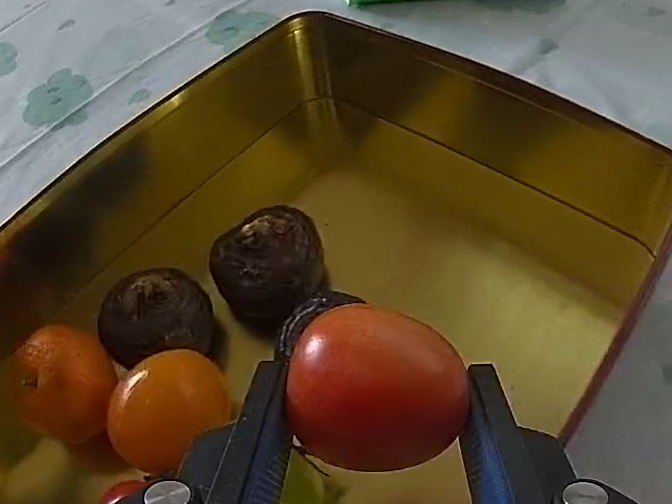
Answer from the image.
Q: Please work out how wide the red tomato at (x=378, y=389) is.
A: Around 3.3 cm.
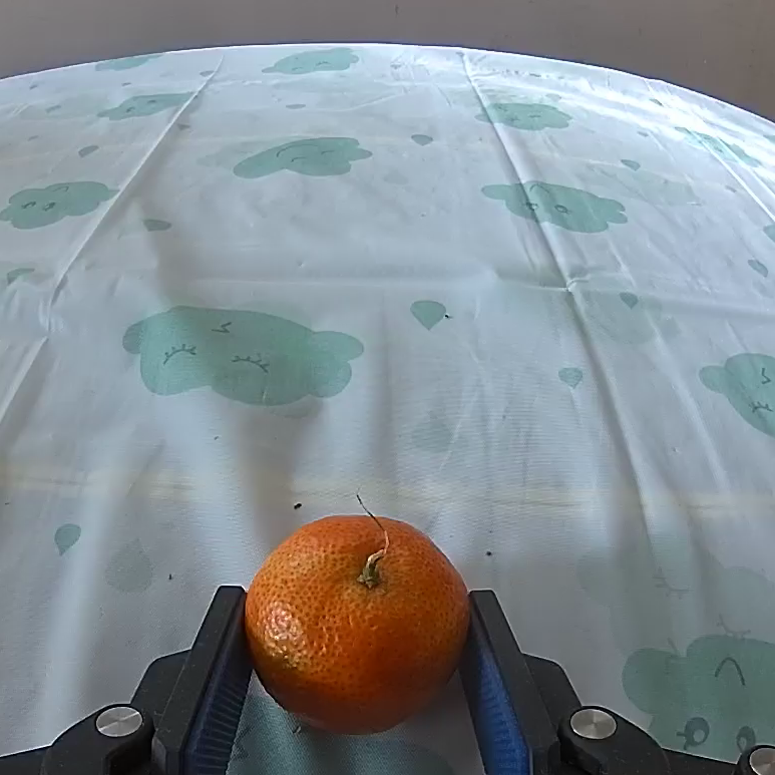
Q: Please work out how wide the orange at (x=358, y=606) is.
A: Around 3.9 cm.
